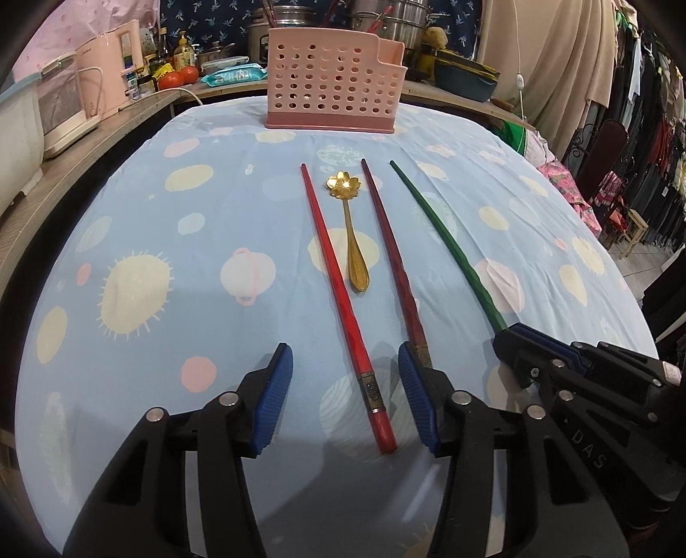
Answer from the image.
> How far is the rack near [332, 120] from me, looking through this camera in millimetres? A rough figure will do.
310 mm
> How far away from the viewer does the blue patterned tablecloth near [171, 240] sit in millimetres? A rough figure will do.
162 mm
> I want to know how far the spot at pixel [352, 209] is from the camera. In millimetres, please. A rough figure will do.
200 mm
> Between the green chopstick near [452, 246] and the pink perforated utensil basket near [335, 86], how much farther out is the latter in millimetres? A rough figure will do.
89 mm
